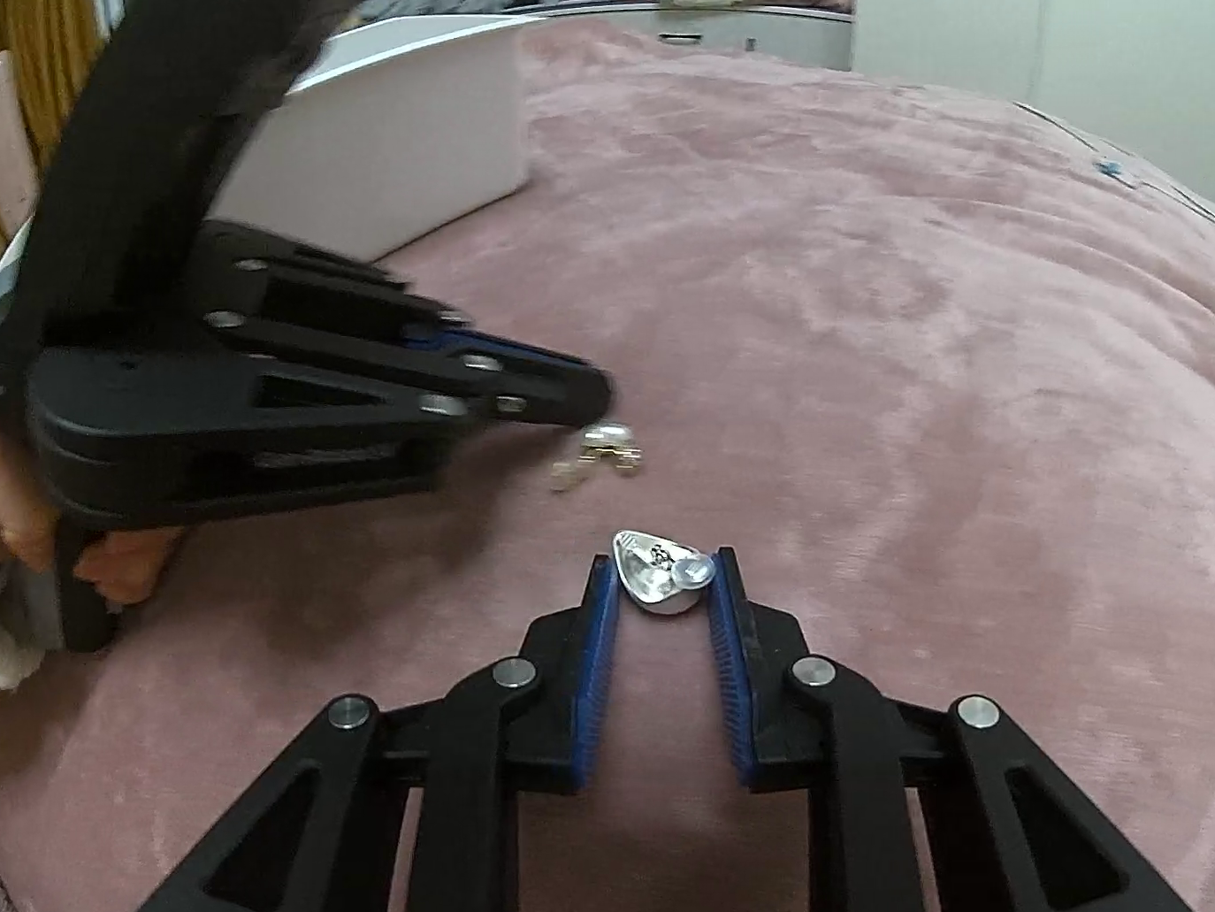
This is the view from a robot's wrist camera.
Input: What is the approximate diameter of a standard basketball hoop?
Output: A standard basketball hoop has an inside diameter of approximately 46 centimetres (18 inches).
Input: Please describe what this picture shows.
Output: Two black grippers with blue inner pads are working over a pink surface, one of them at the bottom with a small, shiny silver item between its jaws and the other reaching in from the left, where a person's fingers are visible, near a small gold-toned item.
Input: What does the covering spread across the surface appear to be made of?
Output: It appears to be made of a soft, plush fabric.
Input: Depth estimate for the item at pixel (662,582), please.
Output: 4.7 inches
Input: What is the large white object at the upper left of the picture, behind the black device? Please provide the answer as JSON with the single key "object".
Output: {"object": "white box or bin"}
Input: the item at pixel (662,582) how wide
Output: 0.8 inches
